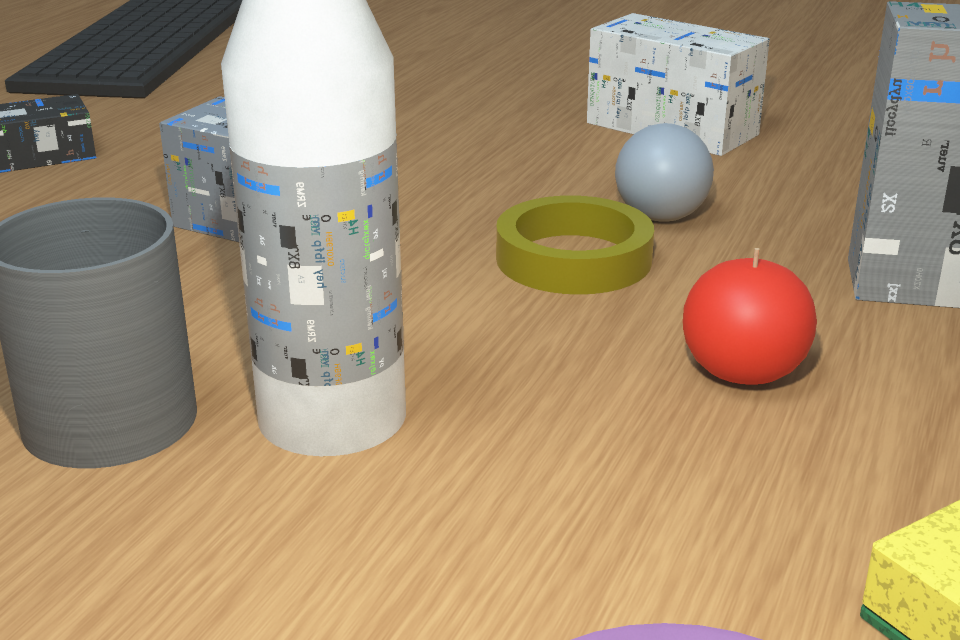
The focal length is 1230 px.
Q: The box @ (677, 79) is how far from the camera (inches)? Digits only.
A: 37.9
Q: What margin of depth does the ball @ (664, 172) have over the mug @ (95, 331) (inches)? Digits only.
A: 9.8
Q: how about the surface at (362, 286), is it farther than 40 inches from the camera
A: Nope.
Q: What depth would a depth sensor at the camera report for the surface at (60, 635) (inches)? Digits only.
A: 19.3
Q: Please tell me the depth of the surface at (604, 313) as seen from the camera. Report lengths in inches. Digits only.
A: 28.8
